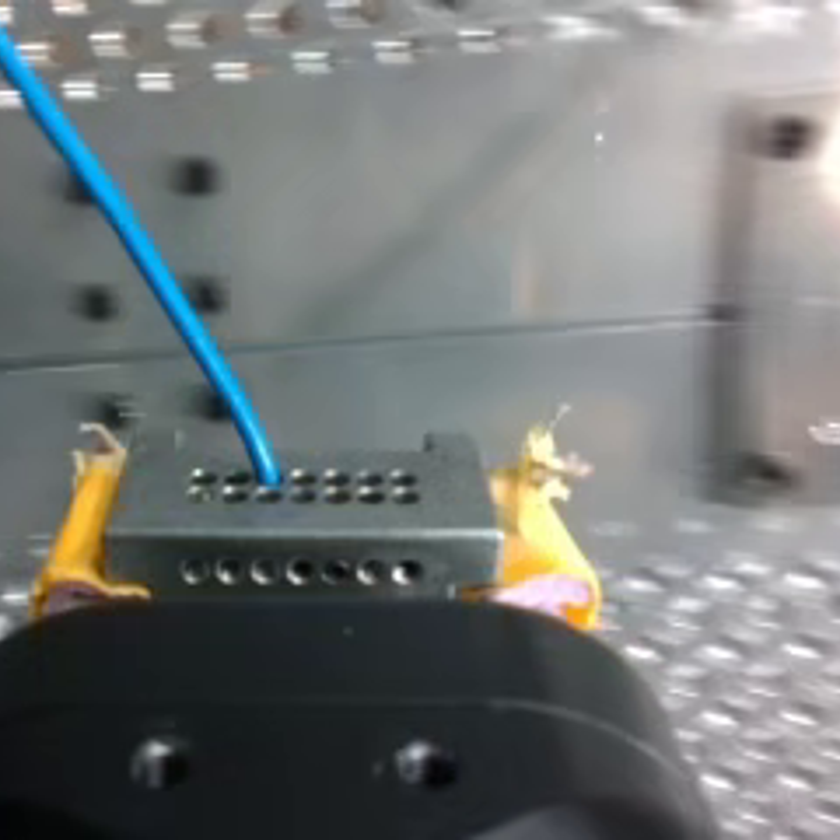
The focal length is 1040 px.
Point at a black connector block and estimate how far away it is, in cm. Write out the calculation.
Position in the image: (260, 544)
Edge pixels: (113, 520), (494, 514)
Span in pixels = √((494 − 113)² + (520 − 514)²) = 381 px
Real span ≈ 4.2 cm
Depth = focal length × real span ÷ span in pixels = 1040 × 4.2 ÷ 381 = 11.5 cm
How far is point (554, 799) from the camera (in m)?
0.068
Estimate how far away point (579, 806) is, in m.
0.069
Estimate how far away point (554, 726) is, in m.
0.074
